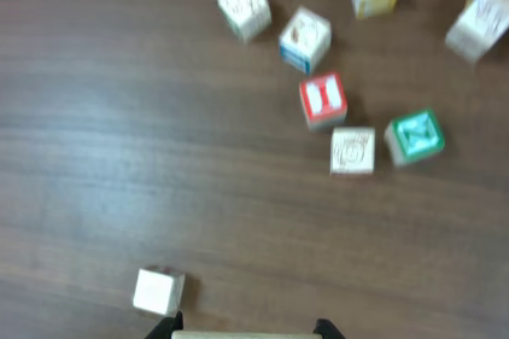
To help a person at the camera spot the red-edged block seen at <322, 98>, should I tell them it's left or right of the pale wooden cube seen at <159, 280>? -> Right.
Drawing a vertical line through the pale wooden cube seen at <159, 280>, how many of the red-edged block seen at <322, 98> and the pale wooden cube seen at <159, 280> lie strictly to its right in the picture: one or none? -> One.
Calling sorted(objects, key=lambda o: o.y) on pixel coordinates with y pointing down, which is first, the red-edged block seen at <322, 98> or the pale wooden cube seen at <159, 280>? -> The red-edged block.
